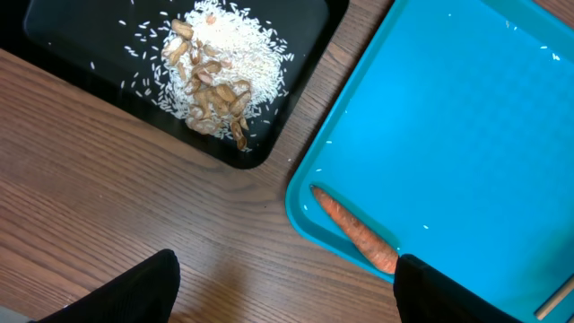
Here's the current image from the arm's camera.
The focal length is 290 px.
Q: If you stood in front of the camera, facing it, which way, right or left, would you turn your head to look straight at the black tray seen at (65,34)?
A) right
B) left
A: A
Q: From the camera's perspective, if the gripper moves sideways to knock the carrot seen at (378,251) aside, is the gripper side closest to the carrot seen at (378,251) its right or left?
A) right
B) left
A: A
